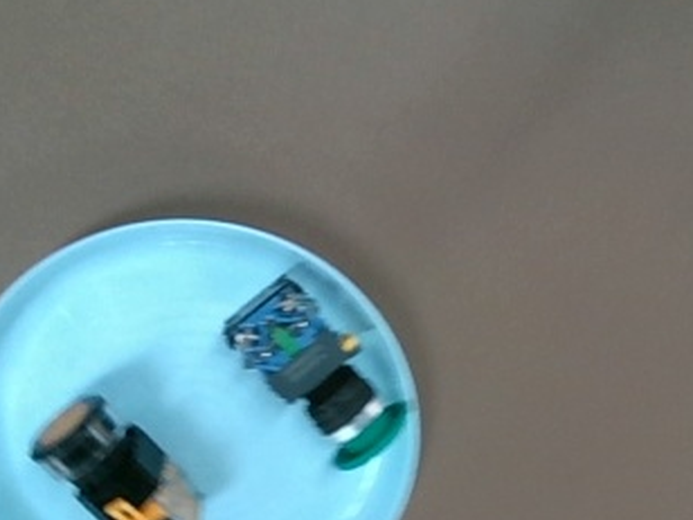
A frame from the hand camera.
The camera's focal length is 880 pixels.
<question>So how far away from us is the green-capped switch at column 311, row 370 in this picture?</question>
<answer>341 mm</answer>
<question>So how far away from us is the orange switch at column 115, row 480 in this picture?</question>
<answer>333 mm</answer>
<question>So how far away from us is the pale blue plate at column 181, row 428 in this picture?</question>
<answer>369 mm</answer>
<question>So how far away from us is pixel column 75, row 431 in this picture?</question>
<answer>328 mm</answer>
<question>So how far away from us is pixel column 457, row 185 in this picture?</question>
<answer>368 mm</answer>
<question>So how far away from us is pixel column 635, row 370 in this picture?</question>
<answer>391 mm</answer>
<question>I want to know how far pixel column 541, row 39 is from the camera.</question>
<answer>362 mm</answer>
